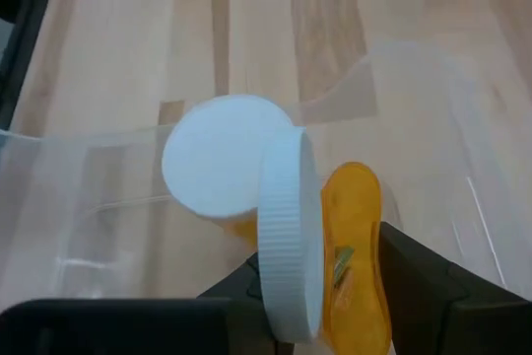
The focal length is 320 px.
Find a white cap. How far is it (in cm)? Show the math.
Location: (220, 137)
Endpoints: (194, 212), (246, 94)
Span in pixels = √((246 - 194)² + (212 - 94)²) = 129 px
Actual span ≈ 4.4 cm
Distance = focal length · actual span / span in pixels = 320 · 4.4 / 129 = 10.9 cm
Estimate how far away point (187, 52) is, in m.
0.21
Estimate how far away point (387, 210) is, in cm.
16.6
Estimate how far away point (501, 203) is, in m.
0.16
